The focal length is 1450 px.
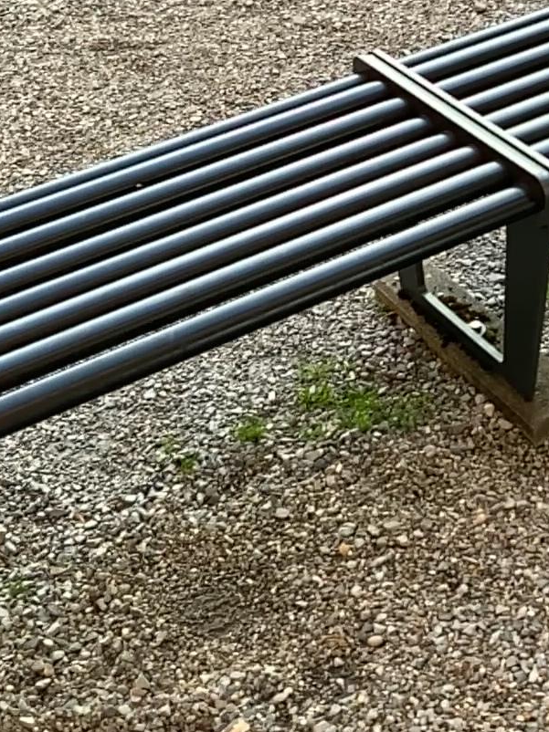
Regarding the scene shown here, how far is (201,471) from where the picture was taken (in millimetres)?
2370

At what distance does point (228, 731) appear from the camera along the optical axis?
1.94 meters

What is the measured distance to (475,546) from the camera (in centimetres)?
216

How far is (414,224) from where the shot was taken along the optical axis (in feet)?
6.71

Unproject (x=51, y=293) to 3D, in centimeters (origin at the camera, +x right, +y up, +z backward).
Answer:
(-30, 10, -196)

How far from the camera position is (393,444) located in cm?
236

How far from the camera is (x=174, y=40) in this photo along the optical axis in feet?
12.1

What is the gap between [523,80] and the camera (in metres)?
2.27

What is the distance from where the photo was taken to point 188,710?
1976mm

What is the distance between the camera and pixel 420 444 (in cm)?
236

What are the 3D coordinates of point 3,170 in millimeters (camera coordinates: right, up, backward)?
(-610, 442, -3286)

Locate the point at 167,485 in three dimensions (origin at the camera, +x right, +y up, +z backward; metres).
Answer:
(-0.17, -0.19, -2.35)
